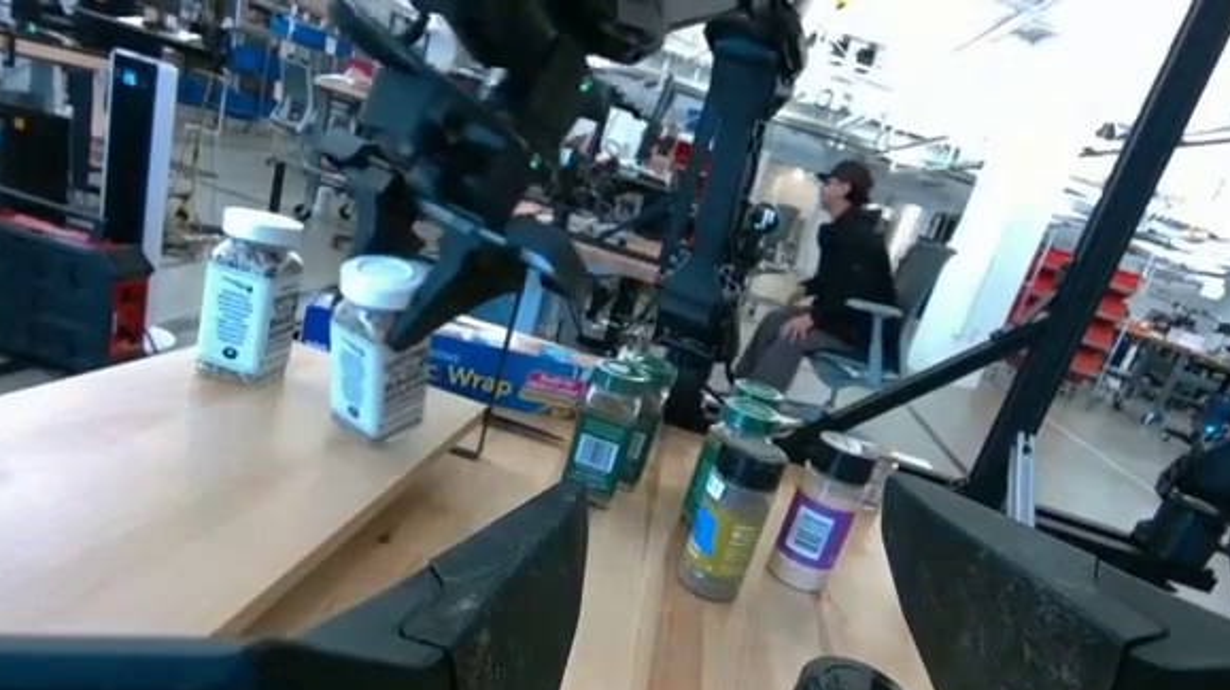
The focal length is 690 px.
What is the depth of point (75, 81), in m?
2.86
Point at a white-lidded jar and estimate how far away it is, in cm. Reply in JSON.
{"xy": [379, 374], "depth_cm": 41.5}
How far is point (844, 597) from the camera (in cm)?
50.6
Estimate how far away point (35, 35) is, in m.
2.78
